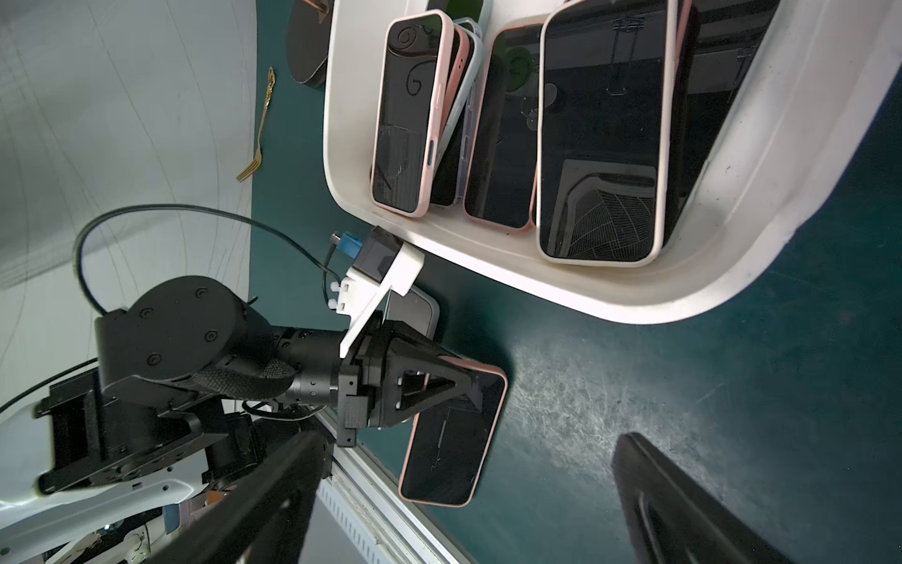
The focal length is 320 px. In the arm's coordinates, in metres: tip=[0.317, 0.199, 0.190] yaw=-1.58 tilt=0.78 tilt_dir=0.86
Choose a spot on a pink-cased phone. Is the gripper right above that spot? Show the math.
Pink-cased phone: pixel (433, 128)
Where the gripper would land: (607, 350)
Offset right in the picture ≈ -0.119 m
Offset up in the picture ≈ 0.166 m
Picture right, in the arm's axes = (cos(yaw), sin(yaw)) = (cos(-1.58), sin(-1.58)) = (-0.009, -1.000)
Picture up, in the arm's axes = (-sin(yaw), cos(yaw)) = (1.000, -0.009)
Move = offset right × picture right + offset up × picture up = -0.119 × (-0.009, -1.000) + 0.166 × (1.000, -0.009) = (0.167, 0.118) m
New position = tip + move = (0.317, 0.199) + (0.167, 0.118) = (0.484, 0.317) m
Length of the move = √(0.167² + 0.118²) = 0.204 m
Lined up (within 0.02 m)? 0.204 ≥ 0.02, so no
